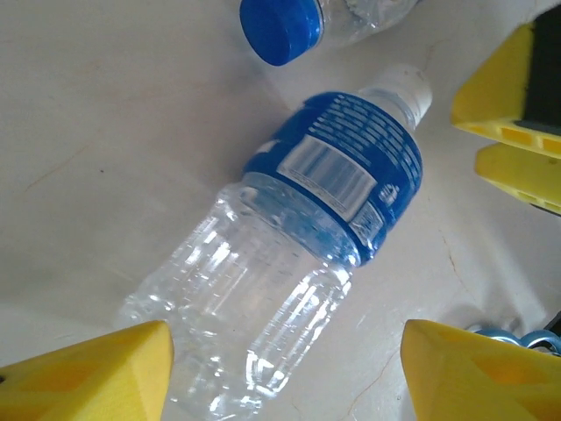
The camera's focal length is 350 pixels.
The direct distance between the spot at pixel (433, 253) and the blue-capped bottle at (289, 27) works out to 17.6 centimetres.
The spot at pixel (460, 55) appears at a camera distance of 23.6 centimetres.
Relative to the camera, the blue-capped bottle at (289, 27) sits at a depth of 12.7 centimetres.
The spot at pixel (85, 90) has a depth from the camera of 13.0 centimetres.
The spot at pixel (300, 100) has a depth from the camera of 17.6 centimetres.
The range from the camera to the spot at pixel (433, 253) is 23.4 centimetres.
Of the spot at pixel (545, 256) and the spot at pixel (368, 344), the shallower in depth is the spot at pixel (368, 344).
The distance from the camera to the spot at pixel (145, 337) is 8.0 centimetres.
